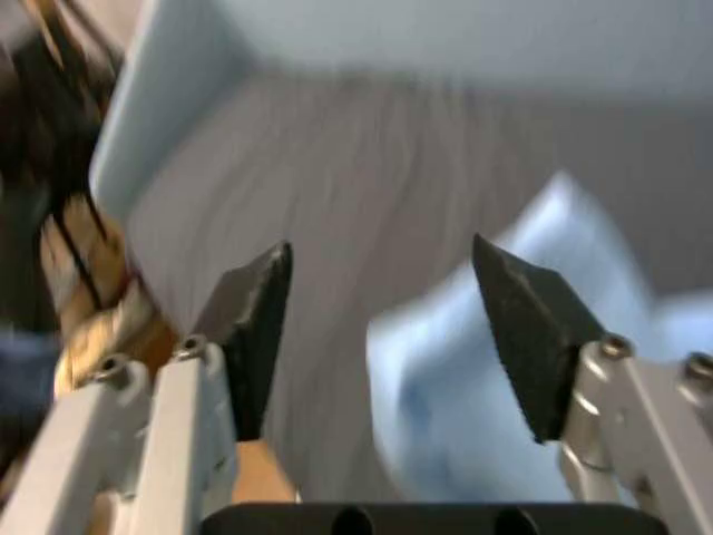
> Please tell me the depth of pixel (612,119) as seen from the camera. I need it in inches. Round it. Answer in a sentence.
The estimated depth of pixel (612,119) from the camera is 20 in.
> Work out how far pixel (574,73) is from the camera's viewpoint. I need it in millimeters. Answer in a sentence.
From where the picture was taken, pixel (574,73) is about 531 mm away.
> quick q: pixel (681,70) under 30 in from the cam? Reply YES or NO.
YES
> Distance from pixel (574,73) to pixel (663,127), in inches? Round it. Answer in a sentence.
The Euclidean distance from pixel (663,127) to pixel (574,73) measures 5 in.
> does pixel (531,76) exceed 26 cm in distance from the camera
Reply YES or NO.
YES
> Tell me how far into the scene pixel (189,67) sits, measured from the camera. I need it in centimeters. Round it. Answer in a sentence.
Pixel (189,67) appears at a camera distance of 110 cm.
